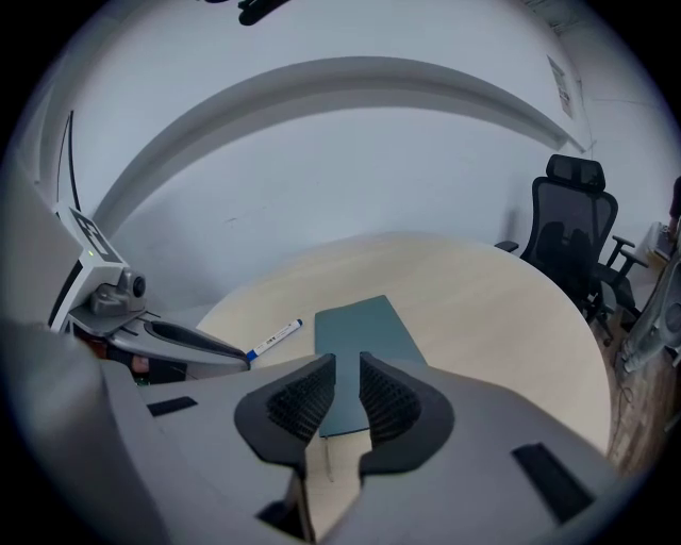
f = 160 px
I'd like to know the distance between the notebook at x=361, y=331 and the spot at pixel x=466, y=276. A rough figure will do.
=> The actual distance between the notebook at x=361, y=331 and the spot at pixel x=466, y=276 is close to 31 cm.
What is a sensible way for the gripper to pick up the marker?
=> Close the jaws gently around the middle of its barrel so it doesn't roll or slip.
distance camera the spot at pixel x=239, y=258
A rough figure will do.
=> The spot at pixel x=239, y=258 has a depth from the camera of 77 cm.
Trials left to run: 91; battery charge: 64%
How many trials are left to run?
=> 91 trials
How much farther from the camera is the spot at pixel x=404, y=135 than the marker at x=275, y=339? A rough figure will do.
=> The additional distance from the camera to the spot at pixel x=404, y=135, beyond the marker at x=275, y=339, is 31 cm.
am i right that the notebook at x=361, y=331 is further from camera than the spot at pixel x=216, y=348
True or false?
=> true
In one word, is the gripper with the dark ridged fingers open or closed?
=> Open
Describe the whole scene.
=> A gripper with dark, ridged fingers reaches over a pale round table holding a flat teal item and a white and blue marker. Another gripper-like device is at the left, and a black mesh office chair stands to the right. Behind the table is a plain white wall.
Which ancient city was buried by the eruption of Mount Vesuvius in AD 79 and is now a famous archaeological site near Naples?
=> Pompeii
